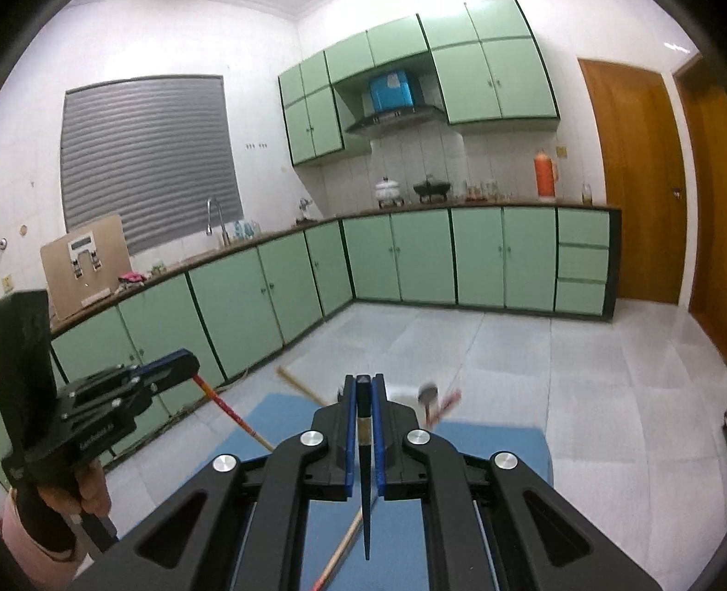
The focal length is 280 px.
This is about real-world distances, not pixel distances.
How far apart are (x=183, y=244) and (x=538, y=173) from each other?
246.9cm

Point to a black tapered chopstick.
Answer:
(363, 438)

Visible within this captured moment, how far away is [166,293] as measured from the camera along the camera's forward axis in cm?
121.1

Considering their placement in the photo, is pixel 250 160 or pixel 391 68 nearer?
pixel 391 68

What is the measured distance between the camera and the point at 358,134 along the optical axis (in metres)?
2.164

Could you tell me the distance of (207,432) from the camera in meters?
1.170

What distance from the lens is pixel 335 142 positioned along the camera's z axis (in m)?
2.188

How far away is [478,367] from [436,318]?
26.17 inches

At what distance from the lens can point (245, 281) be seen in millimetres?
1617

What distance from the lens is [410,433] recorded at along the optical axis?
0.076 meters

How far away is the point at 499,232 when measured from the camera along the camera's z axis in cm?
168.0

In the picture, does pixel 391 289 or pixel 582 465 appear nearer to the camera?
pixel 582 465

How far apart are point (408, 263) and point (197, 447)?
6.136 ft

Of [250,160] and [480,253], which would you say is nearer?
[480,253]

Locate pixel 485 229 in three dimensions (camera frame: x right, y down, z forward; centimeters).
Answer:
(80.9, -44.2, 172.6)

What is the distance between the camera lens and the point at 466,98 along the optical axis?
149.7cm

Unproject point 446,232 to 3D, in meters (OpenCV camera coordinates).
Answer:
(0.583, -0.443, 1.896)

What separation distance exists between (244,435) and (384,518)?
13.09 inches
